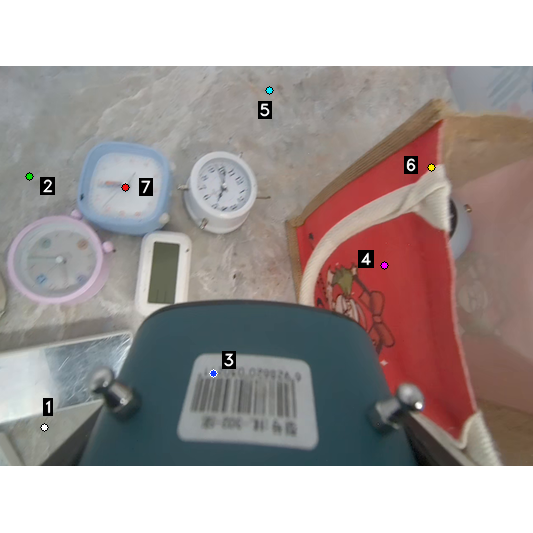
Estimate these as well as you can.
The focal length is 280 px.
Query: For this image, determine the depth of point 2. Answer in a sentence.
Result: Seen from the camera, point 2 lies at a depth of 30.7 centimetres.
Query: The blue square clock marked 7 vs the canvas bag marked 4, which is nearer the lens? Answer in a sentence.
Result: Of the two, the blue square clock marked 7 and the canvas bag marked 4, the one nearest the camera is the canvas bag.
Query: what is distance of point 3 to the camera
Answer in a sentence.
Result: From the viewpoint of this photo, point 3 is 6.9 centimetres away.
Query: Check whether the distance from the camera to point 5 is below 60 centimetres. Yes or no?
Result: yes
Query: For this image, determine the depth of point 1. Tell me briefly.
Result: Point 1 appears at a camera distance of 28.2 centimetres.
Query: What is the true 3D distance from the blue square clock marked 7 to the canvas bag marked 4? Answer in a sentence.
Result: The blue square clock marked 7 and the canvas bag marked 4 sit about 27.2 centimetres from each other.
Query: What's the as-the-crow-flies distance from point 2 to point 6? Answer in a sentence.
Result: The actual distance between point 2 and point 6 is close to 39.4 centimetres.
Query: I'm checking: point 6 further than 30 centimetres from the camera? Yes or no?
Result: no
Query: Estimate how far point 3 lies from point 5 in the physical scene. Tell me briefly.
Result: The distance from point 5 to point 3 is 45.0 centimetres.
